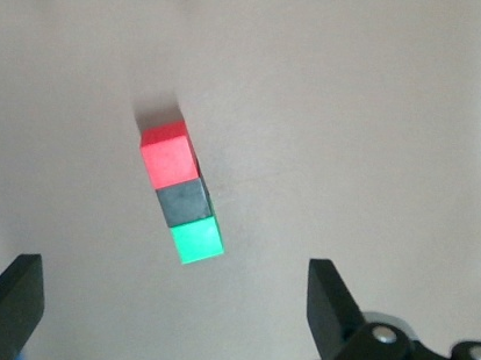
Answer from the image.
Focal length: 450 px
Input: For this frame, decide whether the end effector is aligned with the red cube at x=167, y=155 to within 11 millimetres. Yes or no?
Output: no
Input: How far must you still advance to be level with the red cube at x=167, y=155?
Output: 17 centimetres
